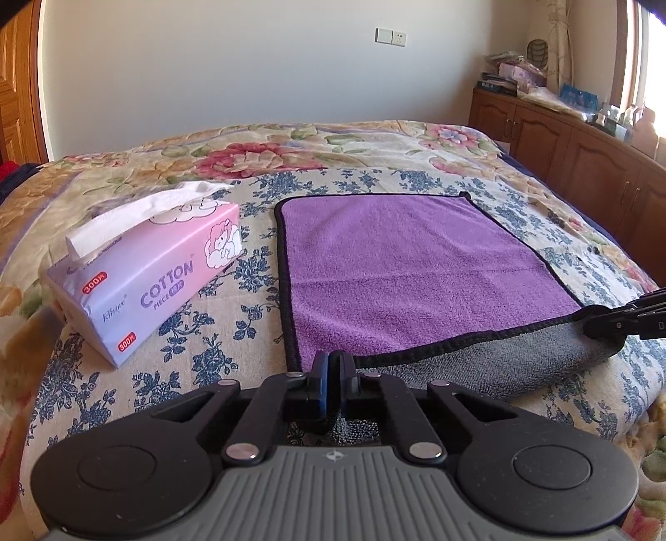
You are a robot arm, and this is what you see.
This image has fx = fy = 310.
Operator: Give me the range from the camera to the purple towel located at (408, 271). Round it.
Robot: about 0.26 m
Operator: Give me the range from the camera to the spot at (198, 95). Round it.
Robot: about 1.19 m
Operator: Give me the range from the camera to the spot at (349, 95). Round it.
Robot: about 1.39 m
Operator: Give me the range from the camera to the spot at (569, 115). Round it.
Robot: about 0.92 m
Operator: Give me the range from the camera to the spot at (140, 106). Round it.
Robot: about 1.12 m
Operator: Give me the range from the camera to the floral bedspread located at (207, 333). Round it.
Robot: about 0.20 m
